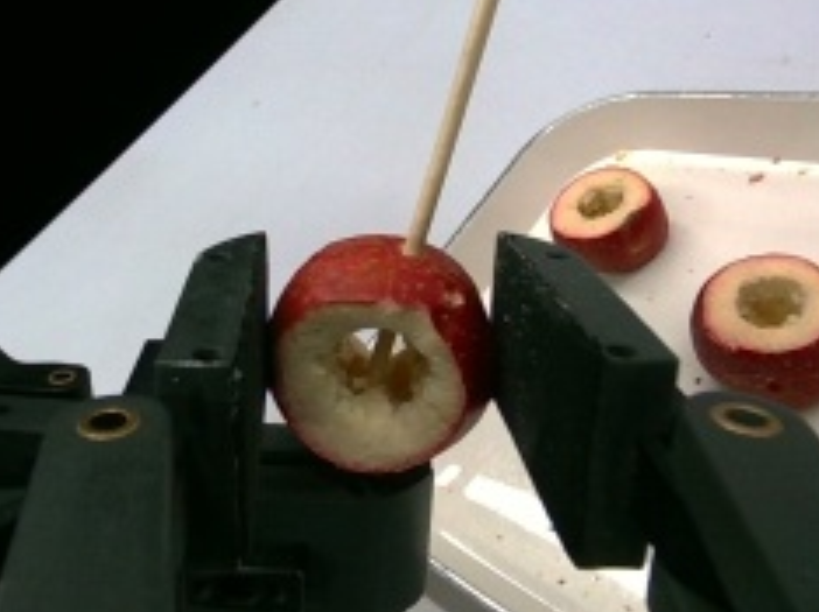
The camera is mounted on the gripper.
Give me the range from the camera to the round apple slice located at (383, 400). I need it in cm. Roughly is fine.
8 centimetres.

